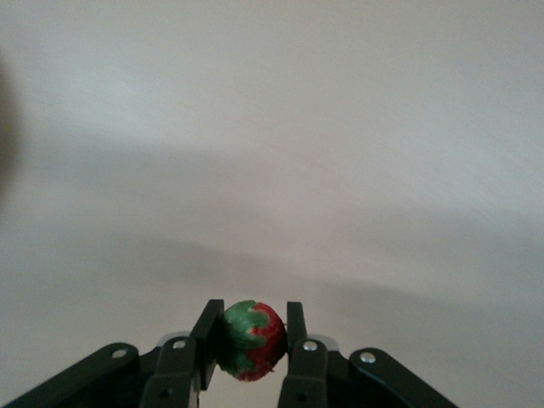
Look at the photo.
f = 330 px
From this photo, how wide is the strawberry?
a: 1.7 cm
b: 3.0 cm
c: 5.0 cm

b: 3.0 cm

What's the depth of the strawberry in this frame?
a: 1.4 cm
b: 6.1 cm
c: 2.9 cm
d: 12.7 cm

d: 12.7 cm

